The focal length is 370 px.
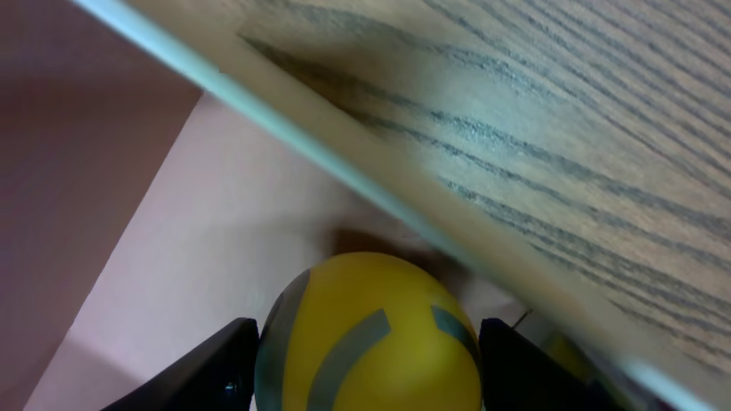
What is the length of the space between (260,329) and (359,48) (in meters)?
0.104

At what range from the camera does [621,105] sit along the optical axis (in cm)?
11.4

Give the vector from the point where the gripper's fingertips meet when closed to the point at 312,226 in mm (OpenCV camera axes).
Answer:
(-17, -27, 33)

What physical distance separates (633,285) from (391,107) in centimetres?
10.1

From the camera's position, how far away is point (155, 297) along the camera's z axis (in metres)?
0.137

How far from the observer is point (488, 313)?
12.9 cm

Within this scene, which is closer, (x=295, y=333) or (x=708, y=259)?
(x=295, y=333)

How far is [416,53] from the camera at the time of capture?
0.115 metres

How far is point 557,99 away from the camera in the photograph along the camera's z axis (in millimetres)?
115

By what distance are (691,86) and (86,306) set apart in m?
0.220

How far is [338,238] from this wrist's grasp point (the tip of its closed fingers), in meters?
0.041

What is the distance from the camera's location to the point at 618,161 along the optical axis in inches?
4.61

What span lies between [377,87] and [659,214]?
3.95 inches

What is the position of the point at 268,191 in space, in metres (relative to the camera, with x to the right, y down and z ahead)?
(-0.032, -0.004, 0.127)

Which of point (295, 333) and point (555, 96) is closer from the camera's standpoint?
point (295, 333)

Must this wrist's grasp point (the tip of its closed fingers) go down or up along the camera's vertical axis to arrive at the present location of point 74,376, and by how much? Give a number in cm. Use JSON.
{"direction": "down", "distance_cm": 3.3}

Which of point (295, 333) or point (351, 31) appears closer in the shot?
point (295, 333)

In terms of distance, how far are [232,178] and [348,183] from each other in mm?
40

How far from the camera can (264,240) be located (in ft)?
0.427

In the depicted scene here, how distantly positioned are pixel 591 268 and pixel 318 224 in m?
0.094

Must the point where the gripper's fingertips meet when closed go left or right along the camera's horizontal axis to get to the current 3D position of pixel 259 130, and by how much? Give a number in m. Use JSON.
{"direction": "left", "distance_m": 0.034}

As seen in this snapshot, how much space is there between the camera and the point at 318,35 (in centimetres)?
11.6

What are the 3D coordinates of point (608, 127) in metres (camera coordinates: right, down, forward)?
(0.077, -0.024, 0.116)

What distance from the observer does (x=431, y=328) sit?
0.270 ft

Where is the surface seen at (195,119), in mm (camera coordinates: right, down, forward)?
(-56, -29, 124)
